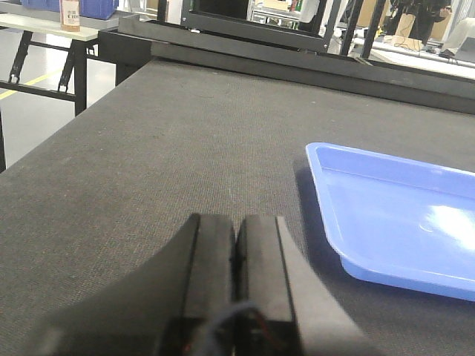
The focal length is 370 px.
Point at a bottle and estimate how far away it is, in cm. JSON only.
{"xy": [70, 13], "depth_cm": 132.4}
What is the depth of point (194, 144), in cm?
52.9
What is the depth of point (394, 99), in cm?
96.4
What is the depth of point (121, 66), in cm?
102.8
